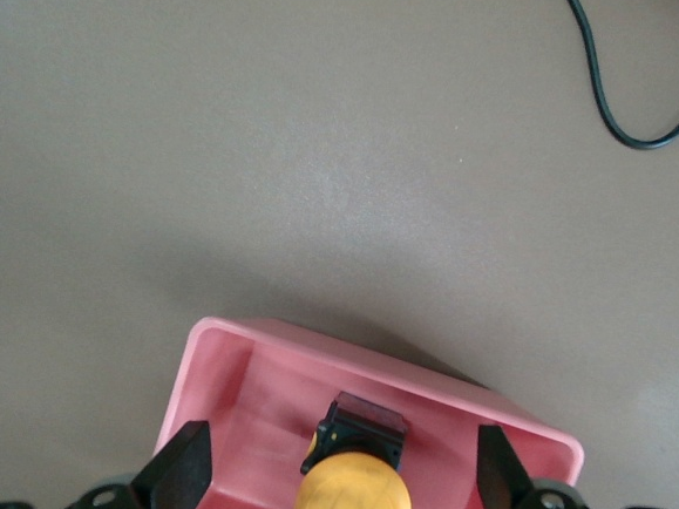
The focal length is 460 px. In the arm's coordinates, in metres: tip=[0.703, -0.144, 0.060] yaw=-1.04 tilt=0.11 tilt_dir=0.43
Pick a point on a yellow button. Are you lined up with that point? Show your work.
Yellow button: at (350, 501)
Going straight down, the gripper lands at: (348, 435)
Error right in the picture ≈ 0.001 m
Error up in the picture ≈ -0.016 m
Picture right, in the arm's axes = (cos(yaw), sin(yaw)) = (cos(-1.04), sin(-1.04)) = (0.506, -0.862)
Picture up, in the arm's axes = (-sin(yaw), cos(yaw)) = (0.862, 0.506)
Move = error right × picture right + error up × picture up = 0.001 × (0.506, -0.862) + (-0.016) × (0.862, 0.506) = (-0.013, -0.009) m
New position = tip + move = (0.703, -0.144) + (-0.013, -0.009) = (0.690, -0.153) m
Length of the move = √((-0.013)² + (-0.009)²) = 0.016 m
Lined up (within 0.02 m)? 0.016 < 0.02, so yes
